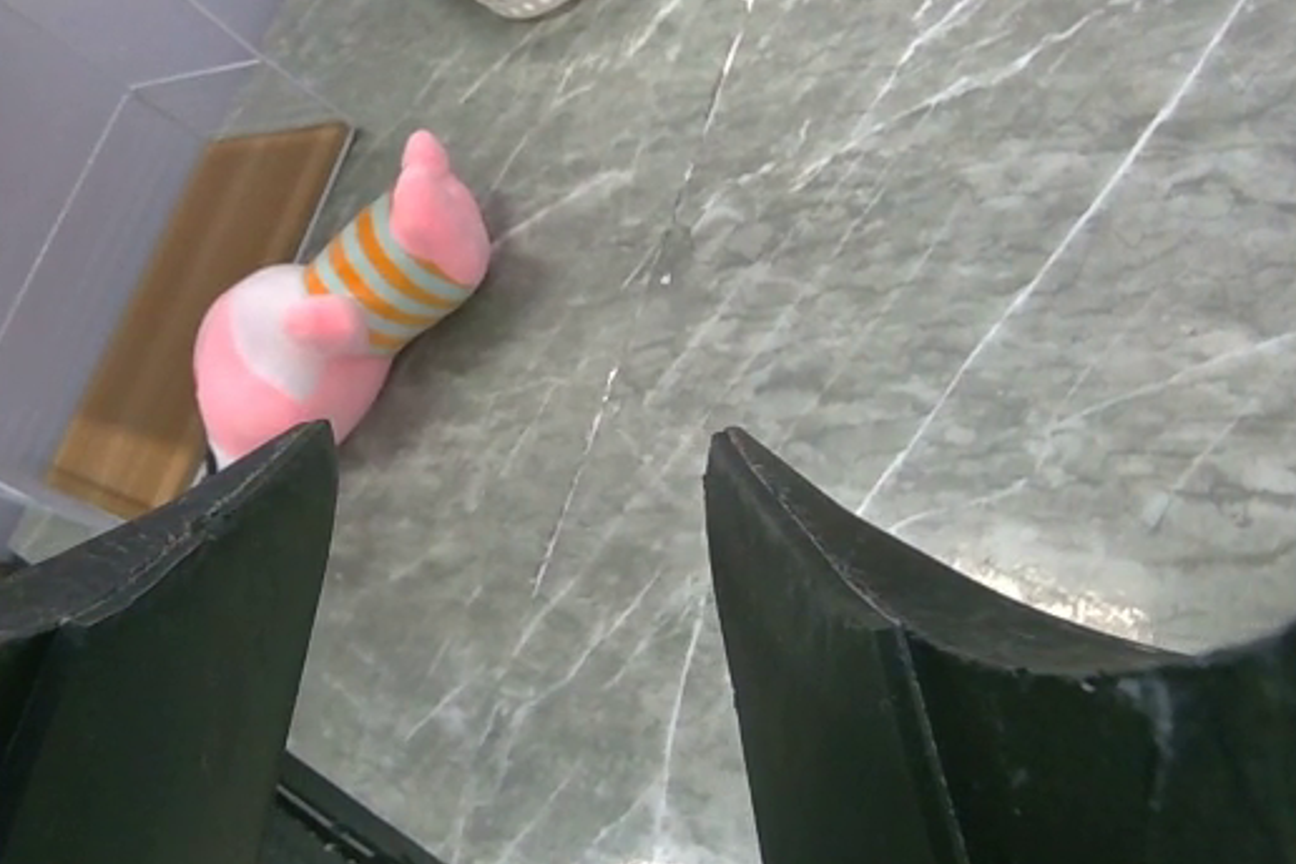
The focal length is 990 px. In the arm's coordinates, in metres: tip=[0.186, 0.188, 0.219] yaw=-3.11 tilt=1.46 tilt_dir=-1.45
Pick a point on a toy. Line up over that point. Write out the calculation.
Toy: pixel (297, 345)
Going straight down, the gripper lands at: (976, 694)
Gap right in the image ~ -0.249 m
Gap up in the image ~ 0.173 m
Image right, in the arm's axes = (cos(yaw), sin(yaw)) = (cos(-3.11), sin(-3.11)) = (-1.000, -0.032)
Image up, in the arm's axes = (-sin(yaw), cos(yaw)) = (0.032, -1.000)
Move = gap right * image right + gap up * image up = -0.249 * (-1.000, -0.032) + 0.173 * (0.032, -1.000) = (0.255, -0.165) m
Goal = tip + move = (0.186, 0.188) + (0.255, -0.165) = (0.441, 0.023) m
Distance to move = sqrt(0.255**2 + (-0.165)**2) = 0.304 m
Lined up before moving (within 0.02 m)? 0.304 >= 0.02, so no
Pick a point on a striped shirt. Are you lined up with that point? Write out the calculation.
Striped shirt: pixel (405, 295)
Going straight down, the gripper lands at: (976, 694)
Gap right in the image ~ -0.204 m
Gap up in the image ~ 0.195 m
Image right, in the arm's axes = (cos(yaw), sin(yaw)) = (cos(-3.11), sin(-3.11)) = (-1.000, -0.032)
Image up, in the arm's axes = (-sin(yaw), cos(yaw)) = (0.032, -1.000)
Move = gap right * image right + gap up * image up = -0.204 * (-1.000, -0.032) + 0.195 * (0.032, -1.000) = (0.210, -0.188) m
Goal = tip + move = (0.186, 0.188) + (0.210, -0.188) = (0.396, 0.000) m
Distance to move = sqrt(0.210**2 + (-0.188)**2) = 0.282 m
Lined up (within 0.02 m)? 0.282 >= 0.02, so no
